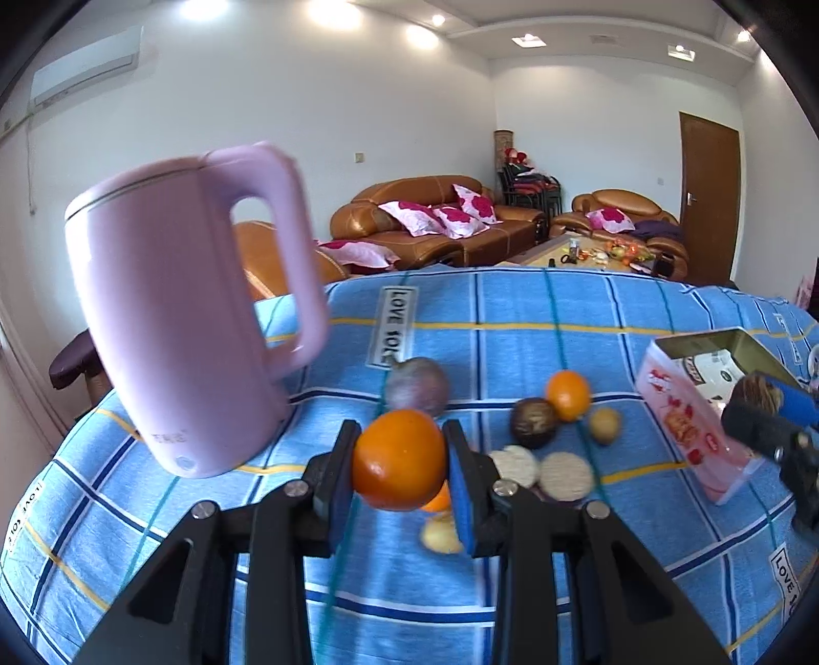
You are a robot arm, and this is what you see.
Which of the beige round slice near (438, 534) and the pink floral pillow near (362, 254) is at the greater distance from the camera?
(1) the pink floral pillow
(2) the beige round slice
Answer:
(1) the pink floral pillow
